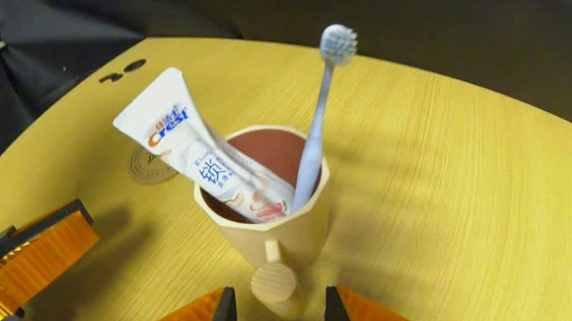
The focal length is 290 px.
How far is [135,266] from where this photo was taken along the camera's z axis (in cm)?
23.2

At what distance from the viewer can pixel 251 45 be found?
0.480 metres

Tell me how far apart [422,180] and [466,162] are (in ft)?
0.192

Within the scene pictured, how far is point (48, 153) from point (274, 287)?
0.529 meters

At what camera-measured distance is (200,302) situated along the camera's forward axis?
0.122 m

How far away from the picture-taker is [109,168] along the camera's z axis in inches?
13.11

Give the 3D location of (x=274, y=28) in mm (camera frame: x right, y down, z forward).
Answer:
(-17, -242, 416)

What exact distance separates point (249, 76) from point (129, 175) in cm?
23.8

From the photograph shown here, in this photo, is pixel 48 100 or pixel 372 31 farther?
pixel 48 100

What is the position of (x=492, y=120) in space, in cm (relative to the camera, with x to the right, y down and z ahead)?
(25.1, -5.7, 27.7)

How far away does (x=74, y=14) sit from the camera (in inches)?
17.36

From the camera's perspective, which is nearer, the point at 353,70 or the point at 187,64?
the point at 353,70

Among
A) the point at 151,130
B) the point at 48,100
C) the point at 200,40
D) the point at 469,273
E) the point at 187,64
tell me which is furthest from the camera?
the point at 48,100

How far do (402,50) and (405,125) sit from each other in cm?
13.8

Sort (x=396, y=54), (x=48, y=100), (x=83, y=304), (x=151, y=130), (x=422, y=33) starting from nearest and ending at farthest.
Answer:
(x=151, y=130) → (x=83, y=304) → (x=422, y=33) → (x=396, y=54) → (x=48, y=100)

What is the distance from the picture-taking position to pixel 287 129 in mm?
188

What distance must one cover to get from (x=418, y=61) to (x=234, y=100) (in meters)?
0.265

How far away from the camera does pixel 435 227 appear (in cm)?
21.4

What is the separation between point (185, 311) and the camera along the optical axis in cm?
11.1

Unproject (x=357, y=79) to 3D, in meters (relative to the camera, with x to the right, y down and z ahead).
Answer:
(0.097, -0.122, 0.359)

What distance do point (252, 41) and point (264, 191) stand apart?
429mm

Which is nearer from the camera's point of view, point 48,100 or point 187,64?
point 187,64

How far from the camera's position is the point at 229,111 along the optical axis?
0.363 meters
